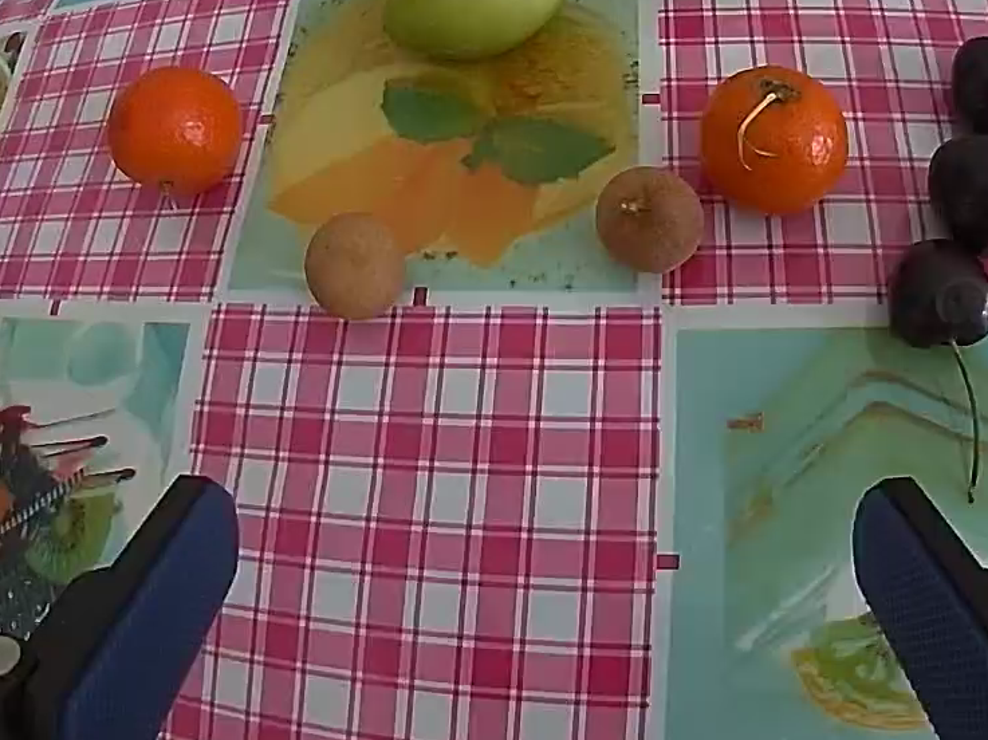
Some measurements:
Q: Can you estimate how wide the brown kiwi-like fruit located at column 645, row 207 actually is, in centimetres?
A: Best guess: 2.6 cm.
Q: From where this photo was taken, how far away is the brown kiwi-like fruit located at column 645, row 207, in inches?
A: About 7.4 in from the camera.
